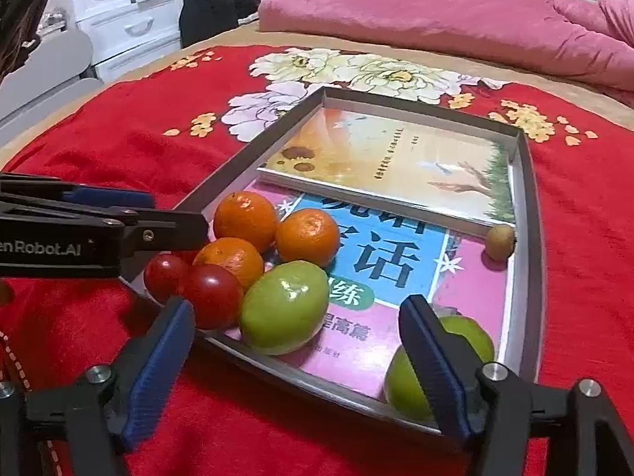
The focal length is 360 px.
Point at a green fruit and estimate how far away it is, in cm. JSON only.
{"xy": [282, 307], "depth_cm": 15.8}
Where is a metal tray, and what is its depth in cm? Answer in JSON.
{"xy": [528, 265], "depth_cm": 18.9}
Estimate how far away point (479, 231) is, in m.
0.225
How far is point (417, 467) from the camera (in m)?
0.122
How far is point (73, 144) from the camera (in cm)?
36.5
